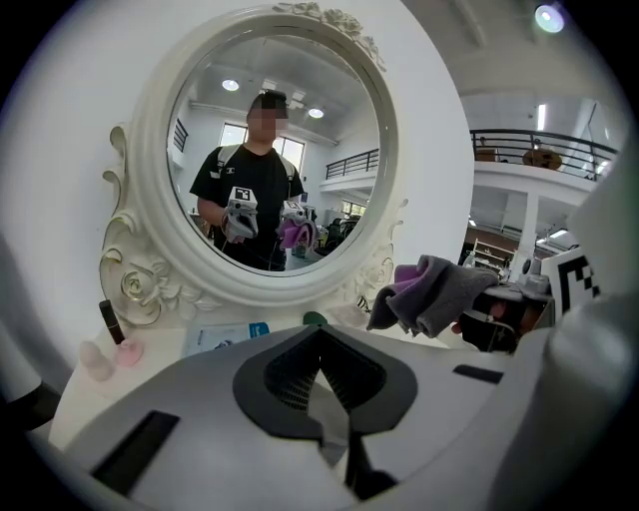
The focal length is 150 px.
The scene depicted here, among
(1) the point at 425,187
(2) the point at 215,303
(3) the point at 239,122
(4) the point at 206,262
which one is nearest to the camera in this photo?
(4) the point at 206,262

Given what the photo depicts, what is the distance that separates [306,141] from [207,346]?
6257 mm

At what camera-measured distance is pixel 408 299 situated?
12.9cm

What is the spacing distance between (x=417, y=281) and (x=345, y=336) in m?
0.094

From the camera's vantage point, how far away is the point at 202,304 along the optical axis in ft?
0.689

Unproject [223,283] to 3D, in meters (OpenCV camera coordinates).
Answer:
(-0.147, 0.047, 0.207)

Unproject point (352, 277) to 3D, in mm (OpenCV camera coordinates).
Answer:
(84, 60, 362)

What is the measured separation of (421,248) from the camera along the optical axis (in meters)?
0.505

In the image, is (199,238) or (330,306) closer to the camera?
(199,238)

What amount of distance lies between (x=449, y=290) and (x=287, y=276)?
260 mm

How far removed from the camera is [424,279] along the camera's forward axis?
12.7cm

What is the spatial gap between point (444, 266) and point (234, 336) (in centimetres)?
32.0

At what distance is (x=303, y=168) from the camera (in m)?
5.049

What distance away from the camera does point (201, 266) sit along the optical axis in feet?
0.608

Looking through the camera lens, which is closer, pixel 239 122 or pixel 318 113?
pixel 239 122

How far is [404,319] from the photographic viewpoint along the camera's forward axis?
5.19 inches

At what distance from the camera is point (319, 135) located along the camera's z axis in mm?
4336

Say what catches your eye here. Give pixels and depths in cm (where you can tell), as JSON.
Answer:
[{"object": "mirror", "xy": [270, 150]}, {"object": "cloth", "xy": [438, 288], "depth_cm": 12.1}]
